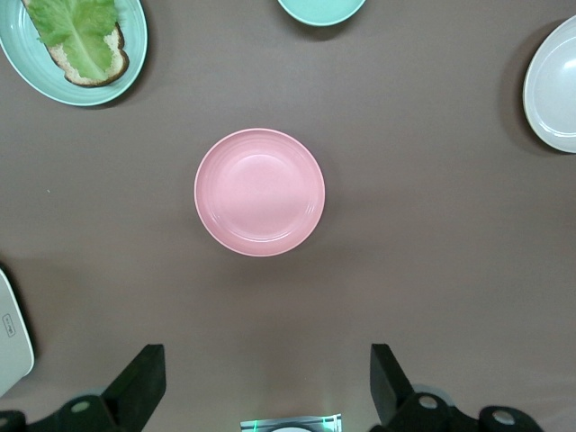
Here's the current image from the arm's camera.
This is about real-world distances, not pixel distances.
Q: Report the point-to-point distance between the spot at pixel (32, 365) and the spot at pixel (427, 351).
A: 707 mm.
Q: Estimate the camera's range to the spot at pixel (32, 365).
A: 611 mm.
Q: In terms of distance to the camera, which is greater: the spot at pixel (427, 351) or the spot at pixel (60, 163)?
A: The spot at pixel (427, 351).
